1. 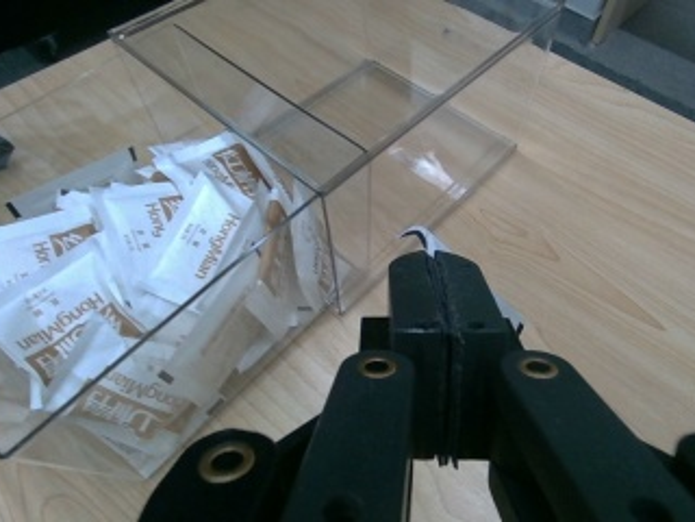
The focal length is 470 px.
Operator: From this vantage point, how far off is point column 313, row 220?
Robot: ~7.8 inches
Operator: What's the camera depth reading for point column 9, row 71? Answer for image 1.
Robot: ~48.4 inches
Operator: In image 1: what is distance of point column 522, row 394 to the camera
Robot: ~2.5 inches
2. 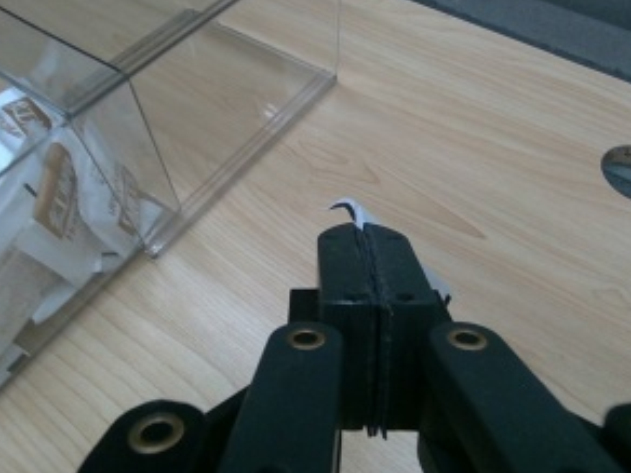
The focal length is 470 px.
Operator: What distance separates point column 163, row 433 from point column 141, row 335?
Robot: ~7.8 inches
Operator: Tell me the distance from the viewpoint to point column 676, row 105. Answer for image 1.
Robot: ~46.1 inches
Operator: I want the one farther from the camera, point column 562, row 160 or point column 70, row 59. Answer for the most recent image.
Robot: point column 562, row 160
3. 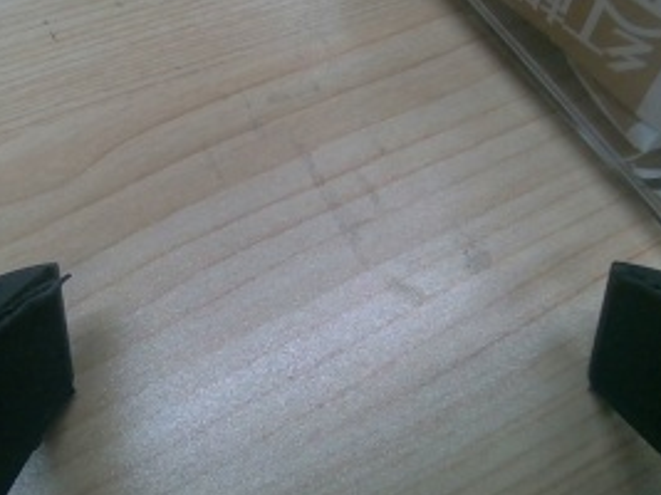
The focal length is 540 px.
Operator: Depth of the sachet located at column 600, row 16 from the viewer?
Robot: ~4.7 inches
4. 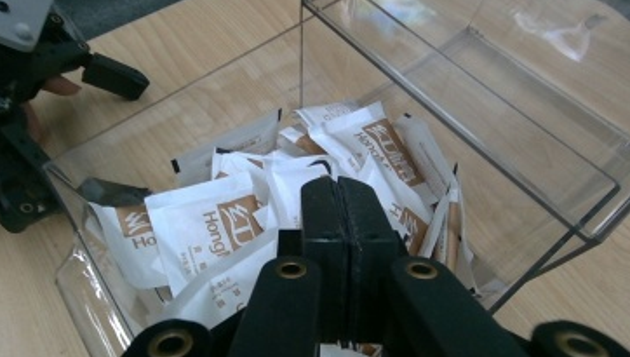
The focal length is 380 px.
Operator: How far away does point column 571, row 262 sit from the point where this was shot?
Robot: ~9.2 inches
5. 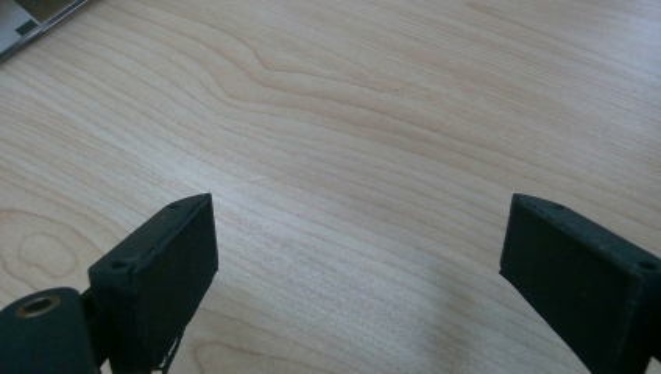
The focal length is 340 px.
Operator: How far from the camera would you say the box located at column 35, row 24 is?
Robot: ~6.9 inches
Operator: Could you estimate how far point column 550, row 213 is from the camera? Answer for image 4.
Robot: ~5.1 inches
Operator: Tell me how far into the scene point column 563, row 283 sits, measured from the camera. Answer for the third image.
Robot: ~4.7 inches
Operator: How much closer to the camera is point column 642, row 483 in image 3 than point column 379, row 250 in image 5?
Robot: 0.9 inches
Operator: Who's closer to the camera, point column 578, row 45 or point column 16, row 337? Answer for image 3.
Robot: point column 16, row 337
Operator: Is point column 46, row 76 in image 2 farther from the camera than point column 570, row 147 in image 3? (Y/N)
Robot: Y
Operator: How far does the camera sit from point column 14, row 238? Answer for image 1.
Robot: ~9.2 inches
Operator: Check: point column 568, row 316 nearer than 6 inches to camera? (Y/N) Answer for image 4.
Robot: N
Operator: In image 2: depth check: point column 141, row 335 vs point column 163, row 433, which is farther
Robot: point column 141, row 335
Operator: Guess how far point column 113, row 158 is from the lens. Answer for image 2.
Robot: ~7.9 inches
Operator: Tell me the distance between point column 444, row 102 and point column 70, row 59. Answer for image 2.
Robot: ~9.3 inches
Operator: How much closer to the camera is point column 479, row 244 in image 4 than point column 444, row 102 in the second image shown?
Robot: 3.8 inches
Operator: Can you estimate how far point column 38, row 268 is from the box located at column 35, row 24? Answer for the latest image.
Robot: ~5.3 inches
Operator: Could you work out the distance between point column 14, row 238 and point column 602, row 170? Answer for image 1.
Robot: ~14.0 inches
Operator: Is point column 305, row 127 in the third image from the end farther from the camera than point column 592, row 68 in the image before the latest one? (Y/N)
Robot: N
